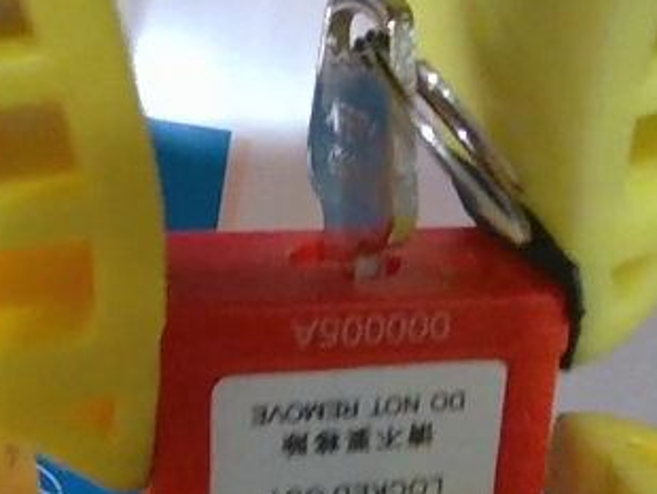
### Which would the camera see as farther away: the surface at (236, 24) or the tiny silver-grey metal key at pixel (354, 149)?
The surface at (236, 24)

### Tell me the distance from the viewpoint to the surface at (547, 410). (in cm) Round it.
8 cm

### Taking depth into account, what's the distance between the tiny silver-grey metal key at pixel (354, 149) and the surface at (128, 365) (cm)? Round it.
3 cm

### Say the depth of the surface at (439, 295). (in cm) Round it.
7 cm

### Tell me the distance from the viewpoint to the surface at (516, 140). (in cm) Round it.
7 cm

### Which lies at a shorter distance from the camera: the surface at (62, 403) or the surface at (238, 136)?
The surface at (62, 403)

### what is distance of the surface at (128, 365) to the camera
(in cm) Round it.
6 cm

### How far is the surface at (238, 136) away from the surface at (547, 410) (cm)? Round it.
56 cm

